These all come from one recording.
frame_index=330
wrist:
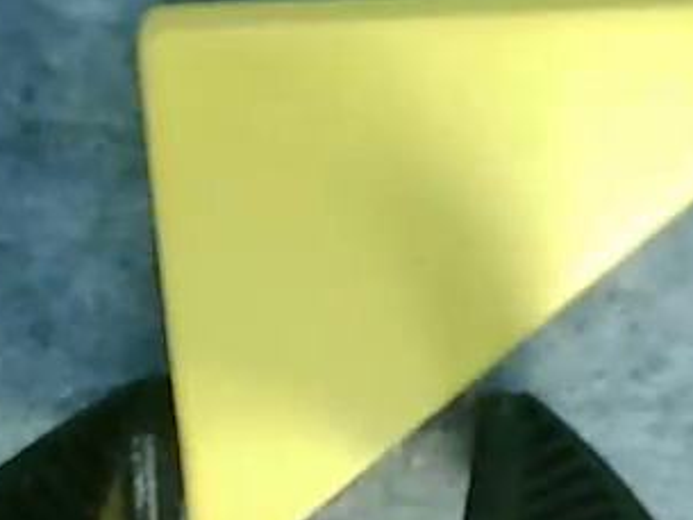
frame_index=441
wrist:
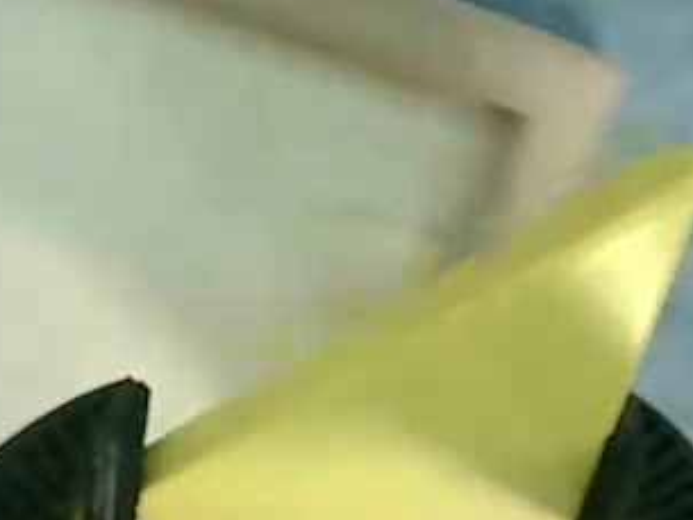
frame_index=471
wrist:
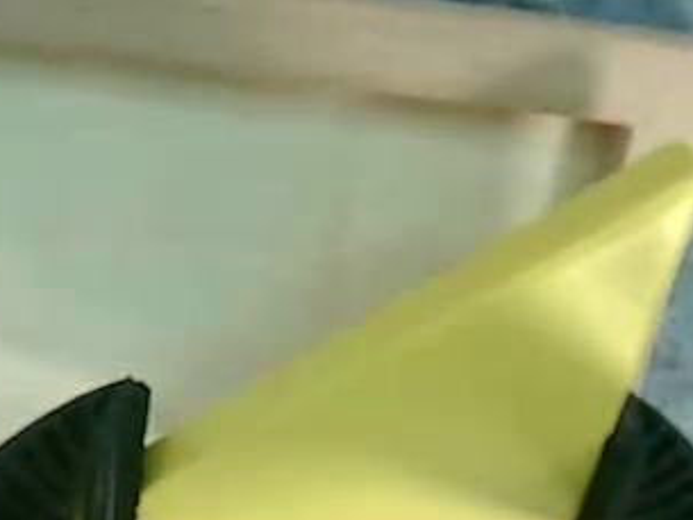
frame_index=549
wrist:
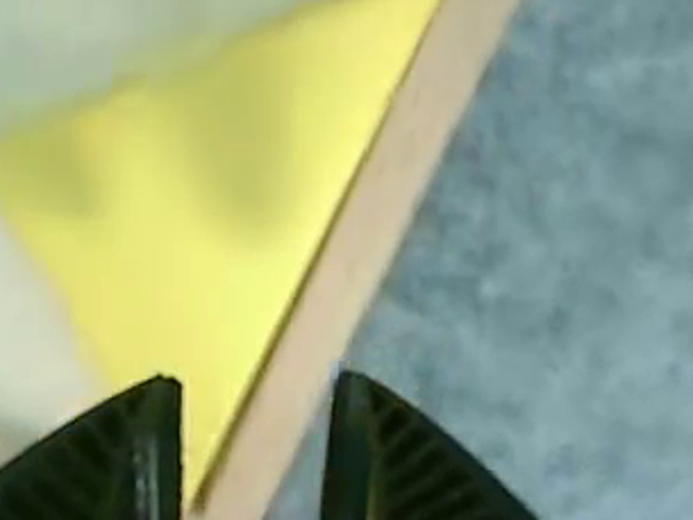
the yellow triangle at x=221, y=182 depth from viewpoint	14 cm
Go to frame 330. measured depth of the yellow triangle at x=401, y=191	10 cm
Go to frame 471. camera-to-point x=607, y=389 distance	11 cm
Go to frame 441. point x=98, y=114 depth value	13 cm
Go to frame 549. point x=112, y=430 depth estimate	11 cm
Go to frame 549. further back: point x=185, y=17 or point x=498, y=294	point x=498, y=294
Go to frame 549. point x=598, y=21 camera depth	14 cm
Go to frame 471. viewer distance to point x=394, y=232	12 cm
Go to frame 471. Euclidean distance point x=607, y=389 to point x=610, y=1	4 cm
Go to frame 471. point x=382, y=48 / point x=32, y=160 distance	4 cm
